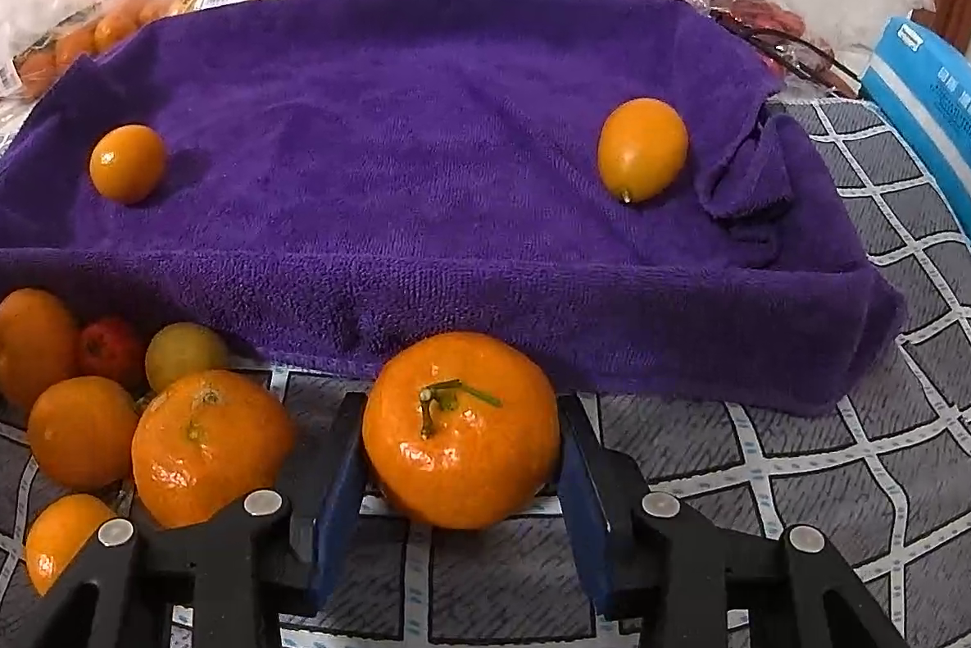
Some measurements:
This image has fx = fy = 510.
Depth-wise, the purple towel at column 413, row 182 or the grey checked cloth at column 860, row 502: which comes first? -> grey checked cloth
Not the length, the width: how wide is the large mandarin at column 459, row 427 in metres? -> 0.04
Give the 3D distance separating the large mandarin at column 459, row 427 and the purple towel at column 413, row 182. Measure in metres. -> 0.11
